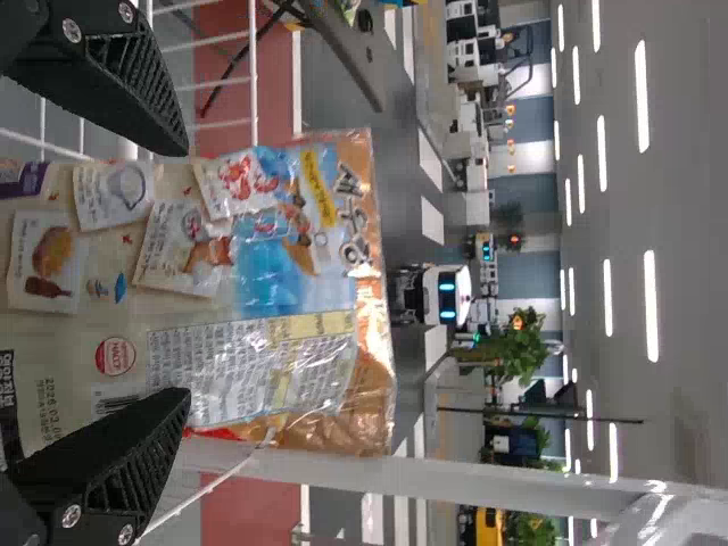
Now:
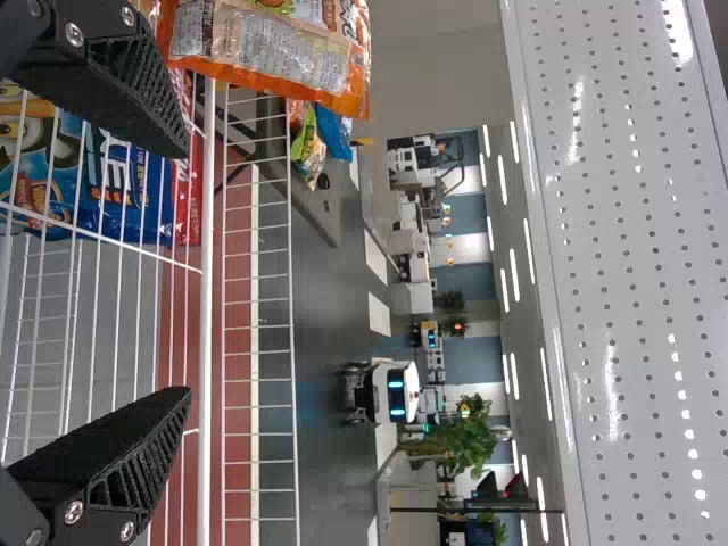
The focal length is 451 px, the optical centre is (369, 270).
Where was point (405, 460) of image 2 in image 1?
[454, 365]
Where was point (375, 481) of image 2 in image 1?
[423, 382]
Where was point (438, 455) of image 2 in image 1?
[487, 362]
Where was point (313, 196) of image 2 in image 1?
[353, 37]
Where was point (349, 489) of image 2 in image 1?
[397, 387]
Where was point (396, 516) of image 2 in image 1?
[442, 415]
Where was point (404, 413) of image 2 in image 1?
[454, 316]
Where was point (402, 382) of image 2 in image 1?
[453, 285]
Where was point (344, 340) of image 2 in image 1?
[394, 243]
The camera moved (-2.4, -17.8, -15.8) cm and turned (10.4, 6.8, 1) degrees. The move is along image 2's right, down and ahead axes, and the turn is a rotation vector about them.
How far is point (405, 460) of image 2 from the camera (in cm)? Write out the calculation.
Same point in image 1: (454, 365)
Lens distortion: small
Corrected for the turn = (454, 365) rotated by (-10.4, -6.8, -1) degrees = (405, 452)
Parallax in y = 452 - 460 = -8 px, too small to triangulate
Depth by eye ~ 647.8 cm
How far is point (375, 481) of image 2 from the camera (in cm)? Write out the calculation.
Same point in image 1: (423, 382)
Lens distortion: small
Corrected for the turn = (423, 382) rotated by (-10.4, -6.8, -1) degrees = (374, 472)
Parallax in y = 472 - 481 = -9 px, too small to triangulate
Depth by eye ~ 544.2 cm
